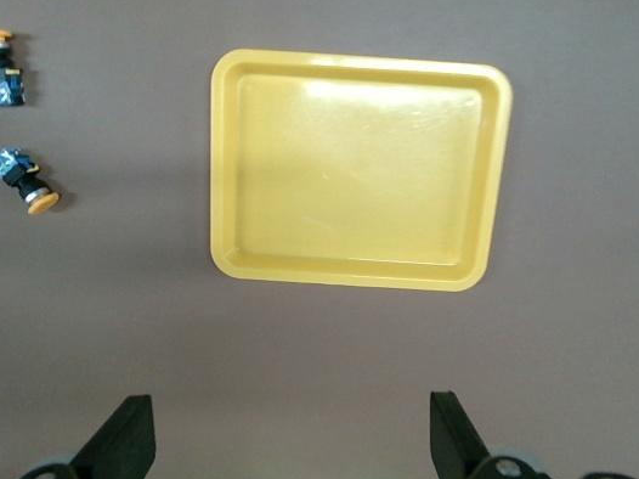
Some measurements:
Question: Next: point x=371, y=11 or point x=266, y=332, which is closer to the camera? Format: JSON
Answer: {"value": "point x=371, y=11"}

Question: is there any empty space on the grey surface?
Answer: yes, plenty of it

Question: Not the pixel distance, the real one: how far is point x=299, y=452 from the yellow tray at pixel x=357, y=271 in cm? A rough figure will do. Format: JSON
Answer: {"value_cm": 29}

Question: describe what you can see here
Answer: an empty yellow tray sits on a plain grey surface. at the left edge there are two small blue and black parts with orange round ends, both partly cut off or close to the edge. two dark gripper fingers poke in from the bottom.

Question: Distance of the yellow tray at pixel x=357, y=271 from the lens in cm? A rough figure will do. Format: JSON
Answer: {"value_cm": 57}

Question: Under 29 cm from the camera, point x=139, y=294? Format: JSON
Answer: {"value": false}

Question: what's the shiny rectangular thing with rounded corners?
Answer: it's a yellow tray with a raised rim.

